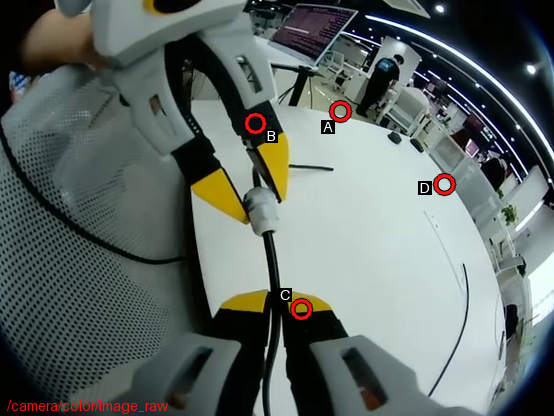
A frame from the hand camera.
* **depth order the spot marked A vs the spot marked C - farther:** spot marked A
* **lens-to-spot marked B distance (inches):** 4.1
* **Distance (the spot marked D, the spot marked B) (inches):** 39.9
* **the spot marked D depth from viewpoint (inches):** 26.9
